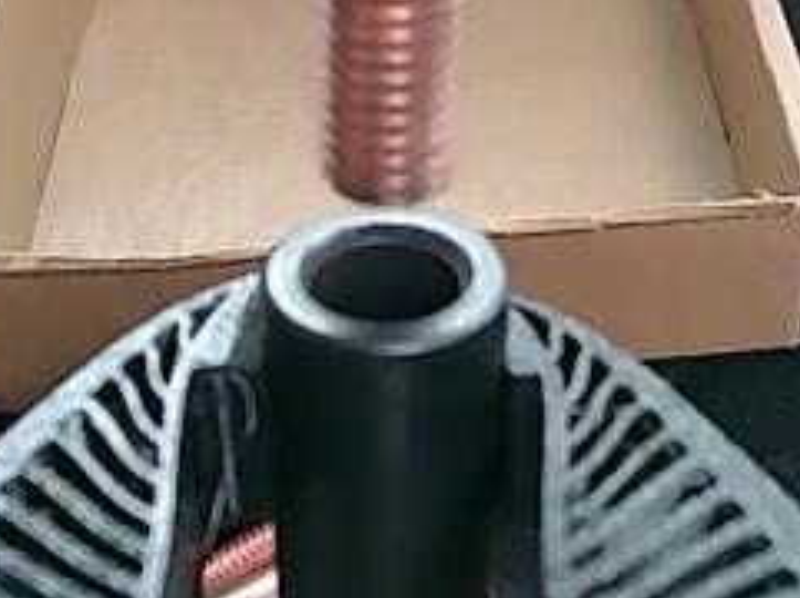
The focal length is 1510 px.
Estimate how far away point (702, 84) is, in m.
0.318
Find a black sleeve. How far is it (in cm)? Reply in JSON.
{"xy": [383, 516], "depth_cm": 12.3}
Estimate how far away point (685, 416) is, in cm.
11.0
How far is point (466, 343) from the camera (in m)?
0.116
